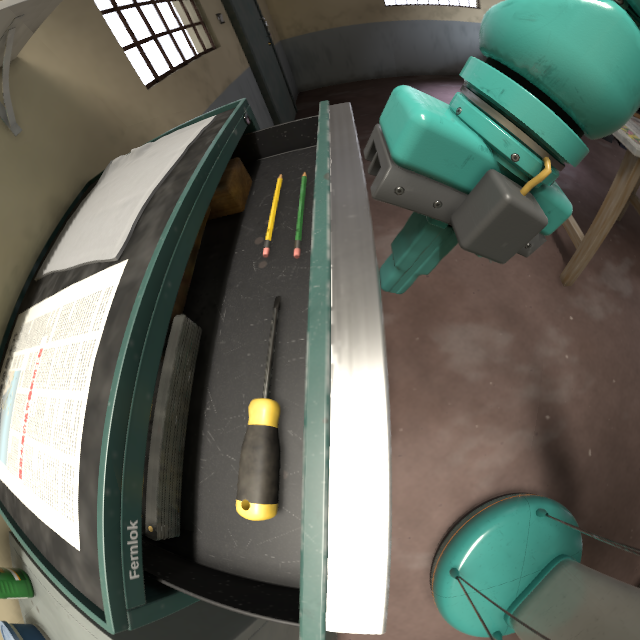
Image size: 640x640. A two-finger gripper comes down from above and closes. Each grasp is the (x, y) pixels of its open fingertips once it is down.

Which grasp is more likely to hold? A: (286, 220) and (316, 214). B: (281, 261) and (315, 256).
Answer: A

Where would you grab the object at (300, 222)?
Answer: [[288, 218], [315, 213]]

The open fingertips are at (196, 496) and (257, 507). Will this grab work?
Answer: No

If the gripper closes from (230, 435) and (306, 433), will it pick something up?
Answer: Yes

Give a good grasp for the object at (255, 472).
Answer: [[232, 491], [296, 428]]

